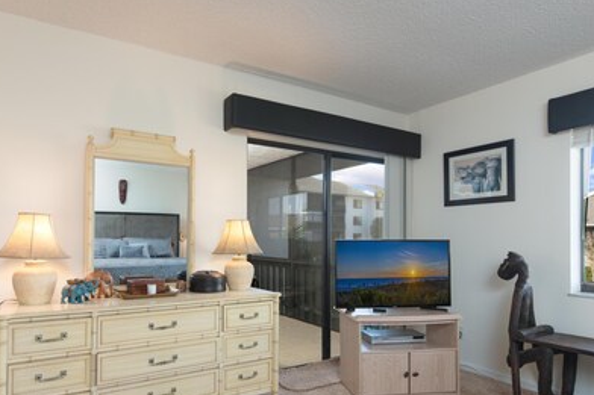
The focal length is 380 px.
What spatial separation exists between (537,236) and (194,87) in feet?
9.35

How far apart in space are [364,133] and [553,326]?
7.01 ft

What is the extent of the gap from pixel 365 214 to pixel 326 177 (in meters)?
0.61

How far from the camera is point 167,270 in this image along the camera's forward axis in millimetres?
2488

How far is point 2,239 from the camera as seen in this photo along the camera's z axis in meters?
2.01

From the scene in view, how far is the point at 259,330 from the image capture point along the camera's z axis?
2345mm

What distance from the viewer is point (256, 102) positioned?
293 cm

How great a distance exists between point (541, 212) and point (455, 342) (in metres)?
1.20

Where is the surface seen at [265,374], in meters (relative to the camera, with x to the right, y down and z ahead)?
(-0.21, 1.15, 2.33)

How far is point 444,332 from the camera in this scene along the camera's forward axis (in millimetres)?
2974

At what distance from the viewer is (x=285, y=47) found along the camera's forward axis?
8.92ft

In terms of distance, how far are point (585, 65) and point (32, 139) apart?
3.72 m

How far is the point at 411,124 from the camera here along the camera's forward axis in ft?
13.8

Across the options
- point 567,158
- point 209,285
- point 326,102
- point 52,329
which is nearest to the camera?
point 52,329

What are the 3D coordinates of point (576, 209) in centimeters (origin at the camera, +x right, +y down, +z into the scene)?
(202, 12, 304)

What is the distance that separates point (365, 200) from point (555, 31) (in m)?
1.88

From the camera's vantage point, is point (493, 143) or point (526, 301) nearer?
point (526, 301)

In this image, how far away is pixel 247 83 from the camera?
3.09 meters

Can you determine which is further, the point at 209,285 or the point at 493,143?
the point at 493,143

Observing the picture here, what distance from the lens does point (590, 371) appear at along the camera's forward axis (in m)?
2.76

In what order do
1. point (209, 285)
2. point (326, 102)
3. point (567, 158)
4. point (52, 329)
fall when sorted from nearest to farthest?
1. point (52, 329)
2. point (209, 285)
3. point (567, 158)
4. point (326, 102)

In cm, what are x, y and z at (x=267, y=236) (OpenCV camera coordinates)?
(-28, 37, 338)

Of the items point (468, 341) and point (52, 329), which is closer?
point (52, 329)
